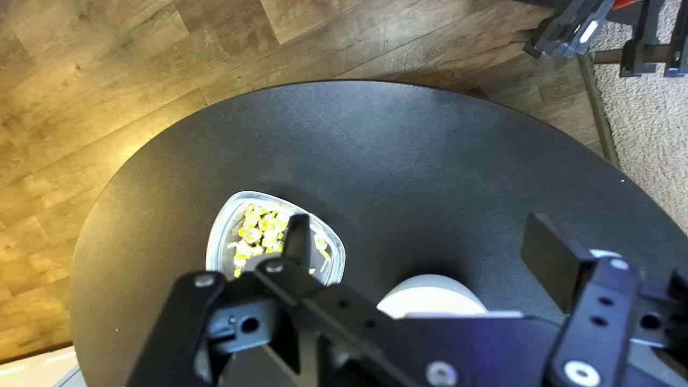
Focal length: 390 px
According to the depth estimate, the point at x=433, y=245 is 20.2 in from the camera.
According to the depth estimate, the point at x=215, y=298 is 4.0 in from the camera.
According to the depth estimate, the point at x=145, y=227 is 24.7 in from the camera.
